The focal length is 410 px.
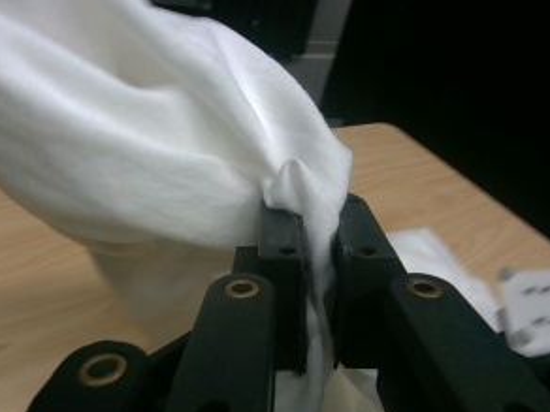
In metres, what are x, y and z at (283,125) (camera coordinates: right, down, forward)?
(0.002, -0.021, 0.106)

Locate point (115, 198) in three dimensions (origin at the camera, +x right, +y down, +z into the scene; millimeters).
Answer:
(-40, -2, 101)

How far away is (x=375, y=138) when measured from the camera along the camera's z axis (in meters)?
0.619

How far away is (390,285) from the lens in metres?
0.072

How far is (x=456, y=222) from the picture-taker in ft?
1.591

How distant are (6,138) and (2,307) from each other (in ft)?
0.763

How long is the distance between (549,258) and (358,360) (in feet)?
1.611

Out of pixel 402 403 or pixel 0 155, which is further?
pixel 0 155

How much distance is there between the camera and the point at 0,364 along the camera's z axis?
0.248m

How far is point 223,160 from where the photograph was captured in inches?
4.21

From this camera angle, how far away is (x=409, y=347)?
0.203 ft

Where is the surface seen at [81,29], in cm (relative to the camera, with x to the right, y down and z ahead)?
(-5.0, -4.6, 10.5)

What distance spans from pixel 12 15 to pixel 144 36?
0.110 ft

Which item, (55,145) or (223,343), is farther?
(55,145)

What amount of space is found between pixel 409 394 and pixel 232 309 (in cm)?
3.1

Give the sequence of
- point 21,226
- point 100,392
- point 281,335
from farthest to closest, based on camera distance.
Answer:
point 21,226 > point 281,335 > point 100,392

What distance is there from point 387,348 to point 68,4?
0.362 ft

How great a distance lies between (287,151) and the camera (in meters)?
0.104

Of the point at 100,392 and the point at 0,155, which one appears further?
the point at 0,155

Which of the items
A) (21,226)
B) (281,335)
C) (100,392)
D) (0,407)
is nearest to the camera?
(100,392)

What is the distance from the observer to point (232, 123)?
3.96 inches

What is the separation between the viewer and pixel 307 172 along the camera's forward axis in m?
0.095
